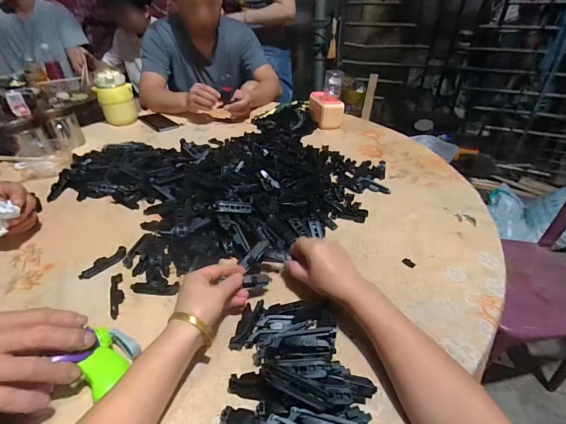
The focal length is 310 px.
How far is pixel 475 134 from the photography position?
5.915ft

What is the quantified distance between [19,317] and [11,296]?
17.9 cm

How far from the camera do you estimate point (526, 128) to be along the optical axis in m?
1.493

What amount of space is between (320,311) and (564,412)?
1.126 meters

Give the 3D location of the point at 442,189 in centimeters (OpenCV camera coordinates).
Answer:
(33.5, -4.7, 64.8)

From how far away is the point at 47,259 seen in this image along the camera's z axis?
19.82 inches

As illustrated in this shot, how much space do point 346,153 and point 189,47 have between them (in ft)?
2.392

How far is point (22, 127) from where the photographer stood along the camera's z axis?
73.5 centimetres

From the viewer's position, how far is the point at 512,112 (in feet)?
5.135

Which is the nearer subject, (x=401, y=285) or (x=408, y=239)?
(x=401, y=285)

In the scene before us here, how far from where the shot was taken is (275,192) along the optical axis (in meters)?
0.583

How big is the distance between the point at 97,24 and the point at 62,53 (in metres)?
0.815

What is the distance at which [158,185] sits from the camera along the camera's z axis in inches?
24.50

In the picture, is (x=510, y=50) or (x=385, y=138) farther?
(x=510, y=50)

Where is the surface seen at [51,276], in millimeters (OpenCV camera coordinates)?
(-358, 100, 476)

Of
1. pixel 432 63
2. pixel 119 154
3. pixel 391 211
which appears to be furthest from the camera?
pixel 432 63

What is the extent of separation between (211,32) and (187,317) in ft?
3.395

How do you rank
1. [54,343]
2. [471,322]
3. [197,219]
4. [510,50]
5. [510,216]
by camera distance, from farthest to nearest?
[510,50]
[510,216]
[197,219]
[471,322]
[54,343]

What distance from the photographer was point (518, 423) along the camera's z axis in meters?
0.973

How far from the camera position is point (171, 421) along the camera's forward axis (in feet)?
1.049

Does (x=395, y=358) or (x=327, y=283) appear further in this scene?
(x=327, y=283)

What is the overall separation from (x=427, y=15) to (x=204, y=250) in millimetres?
1865

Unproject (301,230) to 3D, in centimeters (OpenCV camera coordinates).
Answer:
(3.1, 3.1, 51.5)
